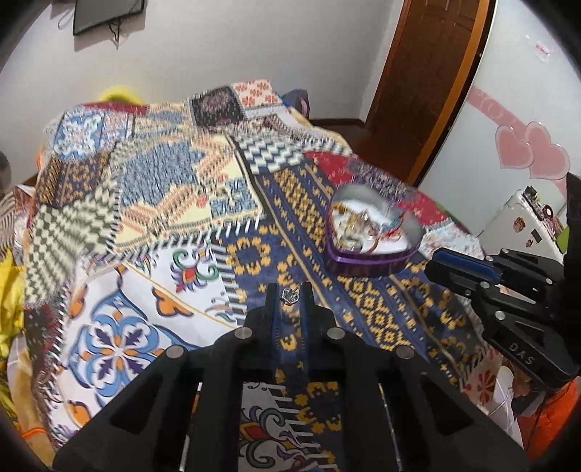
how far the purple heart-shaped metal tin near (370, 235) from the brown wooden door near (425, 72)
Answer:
~1869 millimetres.
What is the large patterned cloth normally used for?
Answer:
Covering a bed
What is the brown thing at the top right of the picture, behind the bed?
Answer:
It is a wooden door.
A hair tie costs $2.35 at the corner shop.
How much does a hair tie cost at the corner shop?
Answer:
A hair tie costs $2.35 there.
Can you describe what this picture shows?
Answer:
A black gripper is held over a bed with a colourful patchwork-patterned cover, where an open purple container holding small items sits near a wall and a brown door.
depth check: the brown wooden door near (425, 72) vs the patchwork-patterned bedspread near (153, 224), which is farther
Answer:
The brown wooden door.
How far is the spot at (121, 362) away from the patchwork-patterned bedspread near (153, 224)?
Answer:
~144 millimetres.
